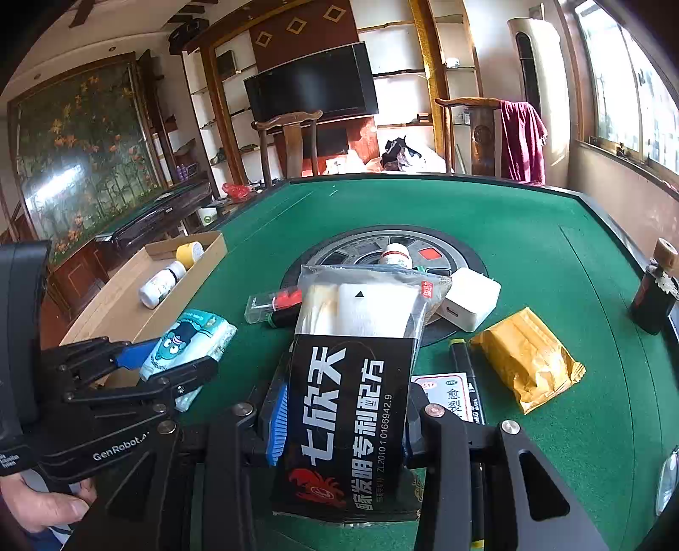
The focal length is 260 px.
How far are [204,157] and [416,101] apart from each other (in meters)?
2.457

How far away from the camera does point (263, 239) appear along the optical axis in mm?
421

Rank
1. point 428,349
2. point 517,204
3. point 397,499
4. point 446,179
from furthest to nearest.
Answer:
1. point 446,179
2. point 517,204
3. point 428,349
4. point 397,499

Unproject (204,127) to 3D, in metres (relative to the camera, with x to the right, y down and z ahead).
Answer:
(-1.513, -1.921, 2.301)

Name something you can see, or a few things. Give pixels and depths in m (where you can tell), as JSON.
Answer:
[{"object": "charger", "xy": [469, 299], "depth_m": 0.191}, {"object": "dark bottle", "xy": [654, 293]}, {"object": "yellow packet", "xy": [526, 360], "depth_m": 0.133}]

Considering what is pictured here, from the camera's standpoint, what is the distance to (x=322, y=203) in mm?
514

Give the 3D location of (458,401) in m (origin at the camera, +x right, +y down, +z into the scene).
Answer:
(0.065, 0.057, 0.118)

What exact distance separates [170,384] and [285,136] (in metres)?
1.130

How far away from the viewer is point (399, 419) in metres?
0.075

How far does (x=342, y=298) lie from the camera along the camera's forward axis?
0.106m

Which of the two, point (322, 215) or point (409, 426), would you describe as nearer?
point (409, 426)

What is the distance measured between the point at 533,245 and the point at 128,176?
3.494m

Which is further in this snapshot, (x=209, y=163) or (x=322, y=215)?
(x=209, y=163)

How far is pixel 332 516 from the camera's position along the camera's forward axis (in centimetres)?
7.0

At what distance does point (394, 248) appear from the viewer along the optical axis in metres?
0.255

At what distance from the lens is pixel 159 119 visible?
86.26 inches

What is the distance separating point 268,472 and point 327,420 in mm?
98

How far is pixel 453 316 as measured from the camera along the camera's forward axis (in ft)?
0.658
